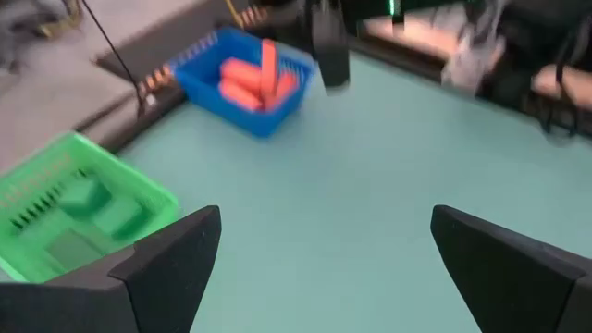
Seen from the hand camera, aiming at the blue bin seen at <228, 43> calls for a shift up.
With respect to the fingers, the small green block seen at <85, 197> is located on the left.
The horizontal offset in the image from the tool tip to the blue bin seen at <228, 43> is 4.4 inches to the left.
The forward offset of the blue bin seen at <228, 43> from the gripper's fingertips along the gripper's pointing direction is 14.6 inches.
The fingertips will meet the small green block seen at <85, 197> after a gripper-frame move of 8.7 inches to the left, 2.8 inches down and 6.7 inches forward.
